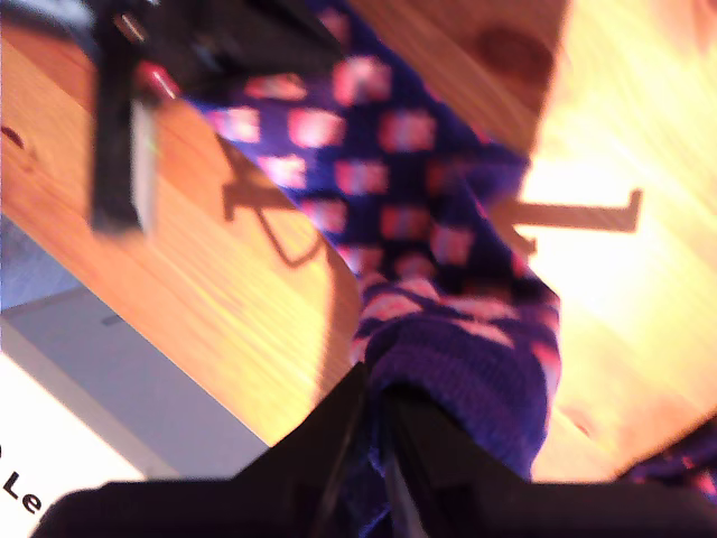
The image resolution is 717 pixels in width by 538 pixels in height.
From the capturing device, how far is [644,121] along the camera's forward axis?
21.2cm

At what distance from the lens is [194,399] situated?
0.306 m

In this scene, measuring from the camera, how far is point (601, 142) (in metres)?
0.218

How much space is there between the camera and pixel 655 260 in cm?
22.5

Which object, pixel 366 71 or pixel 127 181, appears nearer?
pixel 127 181

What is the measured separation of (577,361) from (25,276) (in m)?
0.316

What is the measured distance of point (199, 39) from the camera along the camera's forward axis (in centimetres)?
15.0

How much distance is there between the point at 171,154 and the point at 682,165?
0.238 m

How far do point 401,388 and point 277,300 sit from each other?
0.173 m

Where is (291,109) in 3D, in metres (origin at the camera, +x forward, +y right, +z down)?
(0.229, -0.033, -0.072)

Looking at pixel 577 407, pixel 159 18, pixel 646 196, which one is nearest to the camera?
pixel 159 18

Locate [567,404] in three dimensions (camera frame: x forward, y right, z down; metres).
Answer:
(0.252, 0.099, 0.067)

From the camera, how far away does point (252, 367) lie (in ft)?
0.947

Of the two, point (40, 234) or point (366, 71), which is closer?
point (366, 71)

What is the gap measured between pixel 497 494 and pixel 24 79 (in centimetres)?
31.9

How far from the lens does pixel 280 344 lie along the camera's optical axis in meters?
0.281

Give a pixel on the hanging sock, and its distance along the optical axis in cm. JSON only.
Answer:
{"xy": [425, 214], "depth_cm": 23.1}

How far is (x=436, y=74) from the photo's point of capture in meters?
0.225
